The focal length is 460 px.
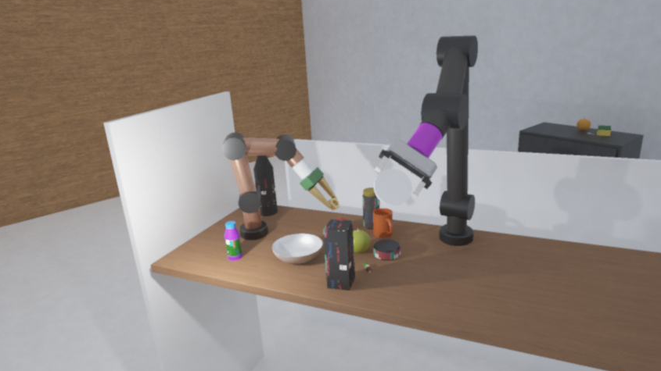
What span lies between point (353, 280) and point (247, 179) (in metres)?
0.51

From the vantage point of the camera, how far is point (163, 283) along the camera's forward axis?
5.201ft

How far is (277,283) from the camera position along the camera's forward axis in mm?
1320

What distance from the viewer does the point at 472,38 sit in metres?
1.22

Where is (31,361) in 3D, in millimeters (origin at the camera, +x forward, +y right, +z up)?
(2327, -1512, -891)

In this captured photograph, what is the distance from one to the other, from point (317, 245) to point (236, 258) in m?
0.26

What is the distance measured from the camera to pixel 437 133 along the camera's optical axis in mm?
1057

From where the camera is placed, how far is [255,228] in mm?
1604

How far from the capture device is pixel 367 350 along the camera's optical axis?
7.384 feet

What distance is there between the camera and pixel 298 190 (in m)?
2.25

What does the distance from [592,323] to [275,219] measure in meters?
1.09

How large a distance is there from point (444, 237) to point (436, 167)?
0.51 m

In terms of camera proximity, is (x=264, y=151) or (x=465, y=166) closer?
(x=465, y=166)

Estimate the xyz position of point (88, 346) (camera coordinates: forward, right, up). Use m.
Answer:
(2.411, -1.273, -0.846)

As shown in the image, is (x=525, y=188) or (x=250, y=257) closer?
(x=250, y=257)

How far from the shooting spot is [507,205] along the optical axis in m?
1.85

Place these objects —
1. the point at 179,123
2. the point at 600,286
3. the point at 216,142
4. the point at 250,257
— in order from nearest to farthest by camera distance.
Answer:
the point at 600,286 → the point at 250,257 → the point at 179,123 → the point at 216,142
